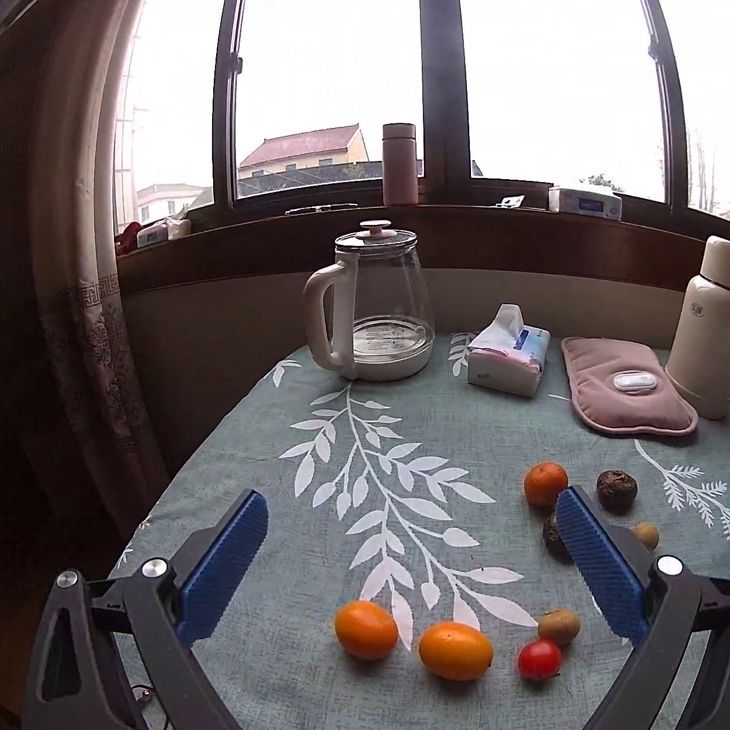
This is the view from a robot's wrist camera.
Question: between the tissue pack and the pink bottle which is further from camera
Answer: the pink bottle

Question: what is distance of the cream flask to the camera
Answer in centimetres.
Answer: ~35.2 centimeters

Question: Camera-to-sill range, in centimetres?
Answer: ~56.2 centimeters

Question: Work out how far the tablecloth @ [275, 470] is from the camera's viewpoint. Answer in centimetres.
Answer: ~32.9 centimeters

Question: How wide does the hand have to open to take the tissue pack, in centimetres?
Answer: ~10.1 centimeters

